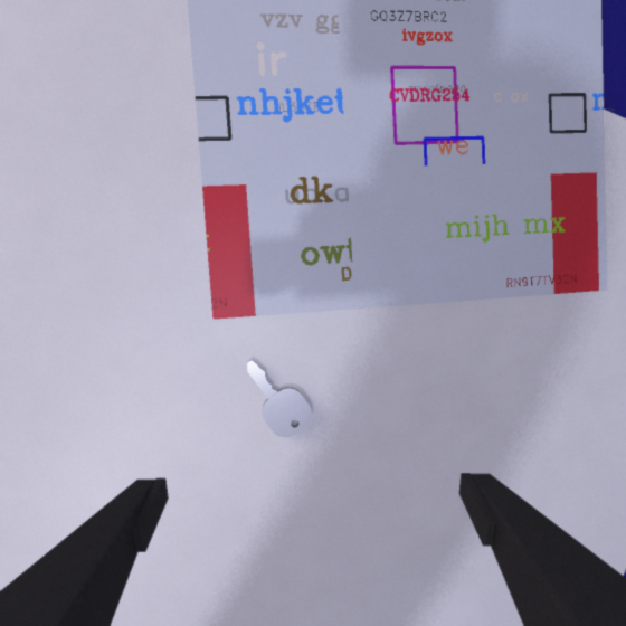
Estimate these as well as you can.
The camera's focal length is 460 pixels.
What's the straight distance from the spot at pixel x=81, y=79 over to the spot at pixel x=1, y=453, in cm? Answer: 17.3 cm
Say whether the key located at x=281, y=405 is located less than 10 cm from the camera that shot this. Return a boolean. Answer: false
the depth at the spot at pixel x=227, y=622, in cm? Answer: 22.8 cm
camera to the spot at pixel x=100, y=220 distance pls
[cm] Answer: 20.9 cm
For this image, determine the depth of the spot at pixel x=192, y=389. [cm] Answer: 21.9 cm
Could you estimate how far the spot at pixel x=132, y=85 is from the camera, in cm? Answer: 20.8 cm
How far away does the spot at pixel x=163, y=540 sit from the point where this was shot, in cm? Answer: 22.2 cm
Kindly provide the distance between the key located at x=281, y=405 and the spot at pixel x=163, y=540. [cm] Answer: 8.7 cm
